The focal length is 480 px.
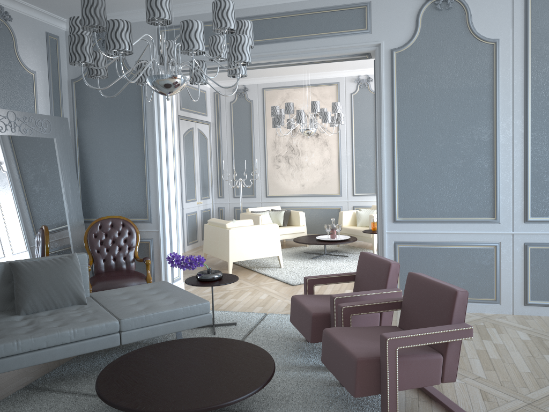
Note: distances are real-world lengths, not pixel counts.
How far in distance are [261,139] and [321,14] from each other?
4093 millimetres

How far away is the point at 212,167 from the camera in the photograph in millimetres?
8319

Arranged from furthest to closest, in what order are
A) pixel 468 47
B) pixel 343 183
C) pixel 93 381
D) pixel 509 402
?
pixel 343 183 > pixel 468 47 > pixel 93 381 > pixel 509 402

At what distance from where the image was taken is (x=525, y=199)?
3.73m

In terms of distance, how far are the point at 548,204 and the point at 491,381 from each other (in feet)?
5.53

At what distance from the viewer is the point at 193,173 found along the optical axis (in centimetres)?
760

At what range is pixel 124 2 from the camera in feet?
13.9

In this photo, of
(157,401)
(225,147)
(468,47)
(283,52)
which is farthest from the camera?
(225,147)

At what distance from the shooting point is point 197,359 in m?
2.50

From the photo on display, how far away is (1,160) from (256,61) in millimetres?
2290

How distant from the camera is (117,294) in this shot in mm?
3430

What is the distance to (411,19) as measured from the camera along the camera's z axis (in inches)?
152

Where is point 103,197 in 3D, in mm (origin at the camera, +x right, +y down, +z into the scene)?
(-1712, -5, 4752)

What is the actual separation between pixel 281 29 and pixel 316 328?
2614mm

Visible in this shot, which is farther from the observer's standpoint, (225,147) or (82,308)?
(225,147)

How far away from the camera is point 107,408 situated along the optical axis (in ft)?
8.12

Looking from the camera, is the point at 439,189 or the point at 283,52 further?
the point at 283,52

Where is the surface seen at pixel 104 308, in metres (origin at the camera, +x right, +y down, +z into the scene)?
(-1.09, 0.72, 3.07)

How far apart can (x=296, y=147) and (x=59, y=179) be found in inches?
166

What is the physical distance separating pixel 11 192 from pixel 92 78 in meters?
1.71

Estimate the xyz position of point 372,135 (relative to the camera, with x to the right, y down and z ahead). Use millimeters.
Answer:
(1558, -982, 7568)

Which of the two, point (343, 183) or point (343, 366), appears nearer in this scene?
point (343, 366)

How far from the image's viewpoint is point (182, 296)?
329 cm
